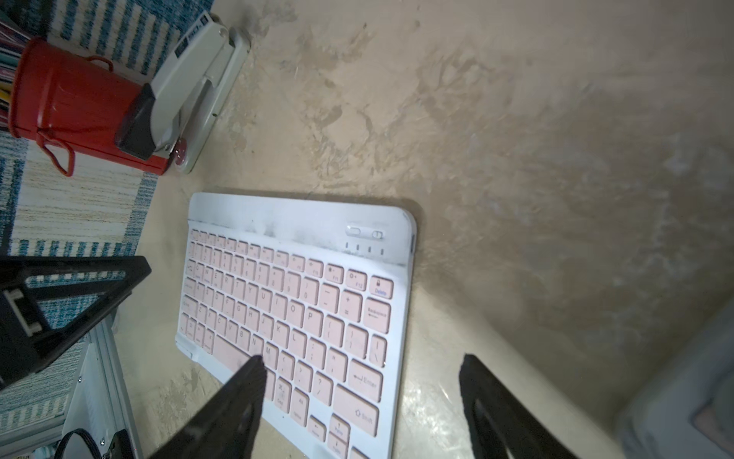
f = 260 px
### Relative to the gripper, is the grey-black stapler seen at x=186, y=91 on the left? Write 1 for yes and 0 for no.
1

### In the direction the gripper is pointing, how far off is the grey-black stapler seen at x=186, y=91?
20.0 cm.

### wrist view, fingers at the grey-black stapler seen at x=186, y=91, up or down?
Up.

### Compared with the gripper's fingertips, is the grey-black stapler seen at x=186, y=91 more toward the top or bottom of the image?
Top.

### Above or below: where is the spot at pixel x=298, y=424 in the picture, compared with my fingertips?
Below.

